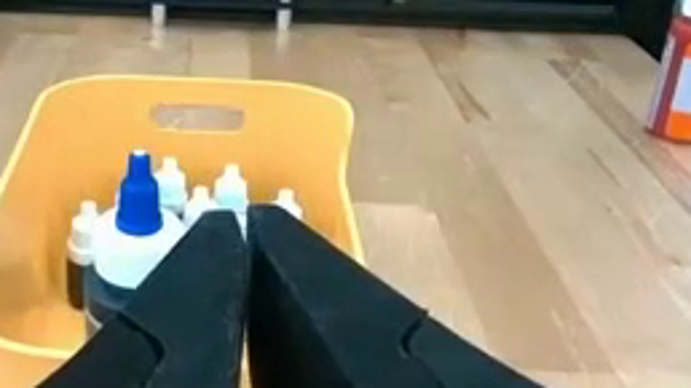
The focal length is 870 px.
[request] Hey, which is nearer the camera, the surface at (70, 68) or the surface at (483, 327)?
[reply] the surface at (483, 327)
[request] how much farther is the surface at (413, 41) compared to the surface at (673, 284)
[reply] approx. 28.4 centimeters
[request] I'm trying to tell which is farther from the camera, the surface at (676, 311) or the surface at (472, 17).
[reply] the surface at (472, 17)
